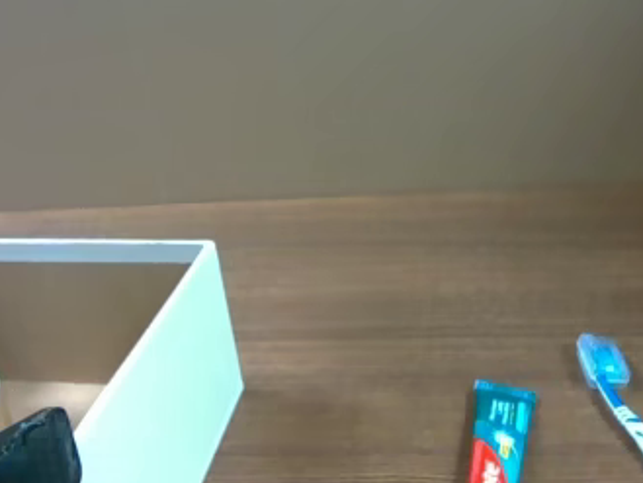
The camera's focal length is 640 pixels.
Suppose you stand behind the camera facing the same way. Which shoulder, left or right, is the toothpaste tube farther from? Left
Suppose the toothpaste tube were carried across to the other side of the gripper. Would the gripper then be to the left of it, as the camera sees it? No
